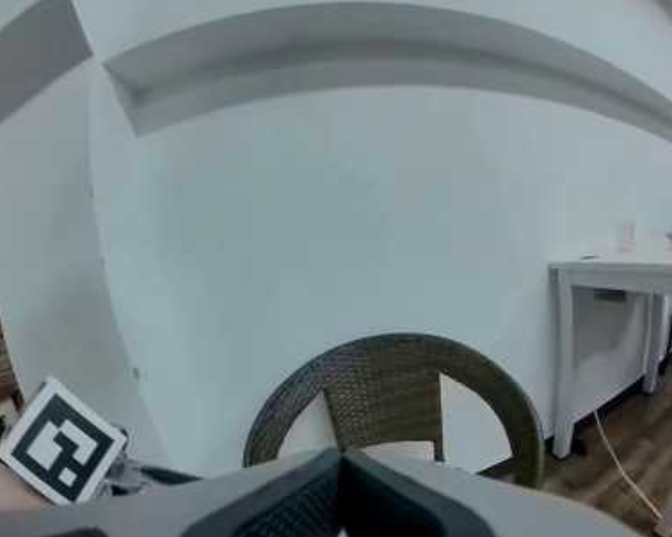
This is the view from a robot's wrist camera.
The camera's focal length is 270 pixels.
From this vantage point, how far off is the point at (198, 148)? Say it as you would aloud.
six hundred fifty-three millimetres
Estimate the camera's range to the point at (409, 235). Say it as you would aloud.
seven hundred four millimetres
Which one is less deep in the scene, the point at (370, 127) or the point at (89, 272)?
the point at (89, 272)
